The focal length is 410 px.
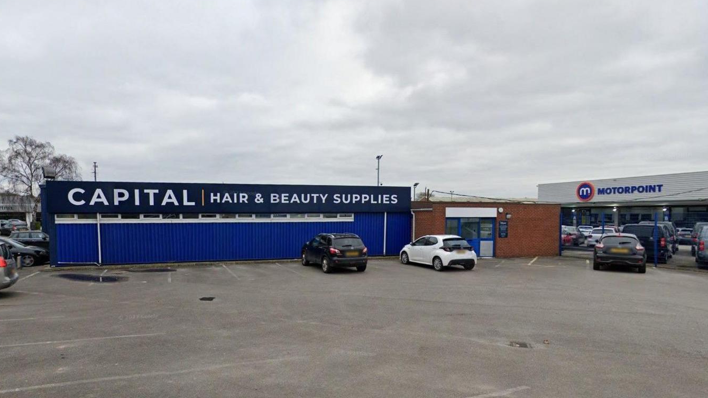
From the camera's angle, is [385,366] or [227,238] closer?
[385,366]

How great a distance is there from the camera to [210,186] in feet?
61.2

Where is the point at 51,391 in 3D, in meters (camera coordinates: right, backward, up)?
(-3.48, -4.75, -2.22)

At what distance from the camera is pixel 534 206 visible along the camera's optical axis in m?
22.1

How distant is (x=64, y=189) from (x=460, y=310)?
647 inches

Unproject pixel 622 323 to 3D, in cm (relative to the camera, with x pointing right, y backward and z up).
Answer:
(529, -804, -244)

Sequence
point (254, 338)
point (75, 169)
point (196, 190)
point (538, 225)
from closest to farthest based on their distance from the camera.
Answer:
point (254, 338)
point (196, 190)
point (538, 225)
point (75, 169)

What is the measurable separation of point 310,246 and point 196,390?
12.4m

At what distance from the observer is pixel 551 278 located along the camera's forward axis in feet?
46.7

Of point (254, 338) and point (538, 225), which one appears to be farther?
point (538, 225)

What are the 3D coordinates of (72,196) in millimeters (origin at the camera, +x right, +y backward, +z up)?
(-11517, -16925, 111)

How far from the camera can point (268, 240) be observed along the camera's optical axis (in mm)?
19726

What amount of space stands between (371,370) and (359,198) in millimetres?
15725

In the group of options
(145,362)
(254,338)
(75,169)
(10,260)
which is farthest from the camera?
(75,169)

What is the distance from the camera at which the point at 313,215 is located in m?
20.7

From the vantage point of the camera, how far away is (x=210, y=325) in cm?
779

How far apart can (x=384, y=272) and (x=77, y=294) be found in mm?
9797

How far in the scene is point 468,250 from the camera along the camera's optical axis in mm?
16294

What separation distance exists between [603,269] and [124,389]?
58.6 ft

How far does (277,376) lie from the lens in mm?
5221

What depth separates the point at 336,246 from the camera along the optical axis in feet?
50.0

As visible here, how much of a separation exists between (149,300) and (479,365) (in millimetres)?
8235

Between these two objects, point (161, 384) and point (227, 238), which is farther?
point (227, 238)
